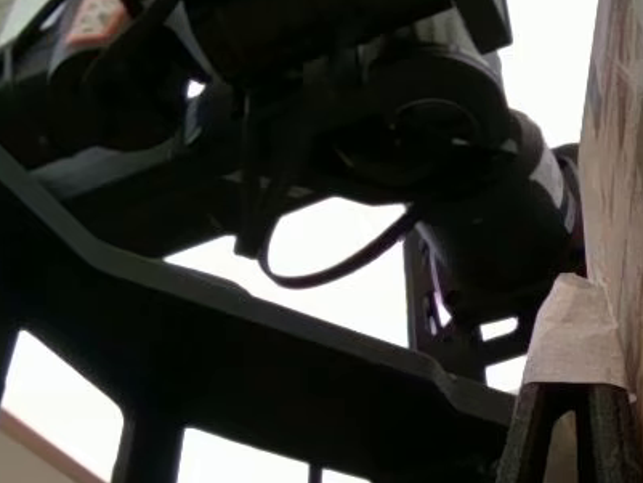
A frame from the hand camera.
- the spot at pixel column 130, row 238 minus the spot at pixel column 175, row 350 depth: 29.8 centimeters
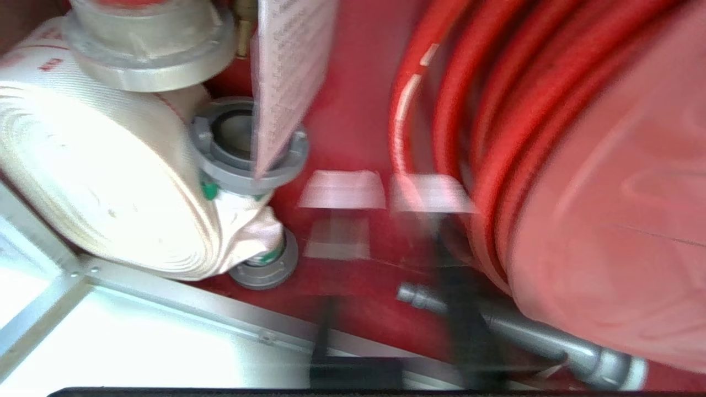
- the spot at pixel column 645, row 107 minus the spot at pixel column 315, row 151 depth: -26.1 centimeters
